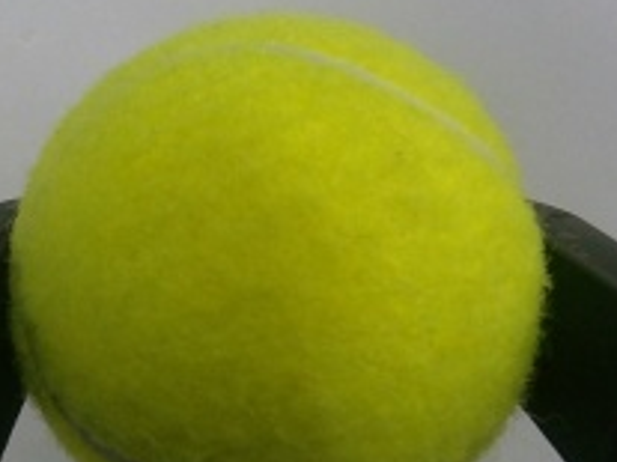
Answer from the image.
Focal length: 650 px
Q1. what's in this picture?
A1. A close-up of a fuzzy yellow-green tennis ball between two dark gripper fingers, against a plain grey background.

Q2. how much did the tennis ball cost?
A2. Can't tell from a photo.

Q3. How far is the ball located at 275,272 from me, looking through this camera in inches? No need to be exact.
A3. Approximately 3 in

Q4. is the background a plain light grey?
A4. Yes, it's plain light grey.

Q5. How far away from the viewer does pixel 323,138 sit in inches? No need to be exact.
A5. Approximately 3 in

Q6. Which is nearer to us in this shot, pixel 108,55 or pixel 231,281?
A6. Pixel 231,281

Q7. Depth estimate for pixel 201,189, please. Use inches. No need to be exact.
A7. Approximately 3 in

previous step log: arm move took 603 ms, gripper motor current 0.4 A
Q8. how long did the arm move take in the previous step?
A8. 603 ms

